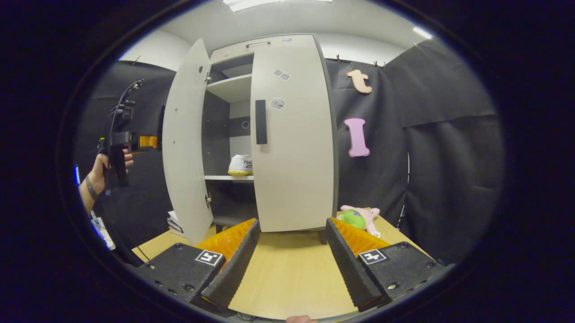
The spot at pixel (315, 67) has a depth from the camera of 41 centimeters.
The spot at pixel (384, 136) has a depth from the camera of 92 centimeters.
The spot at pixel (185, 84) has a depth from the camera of 32 centimeters.
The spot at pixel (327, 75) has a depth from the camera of 42 centimeters.
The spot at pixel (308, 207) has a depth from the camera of 45 centimeters.
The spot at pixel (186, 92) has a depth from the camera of 34 centimeters.
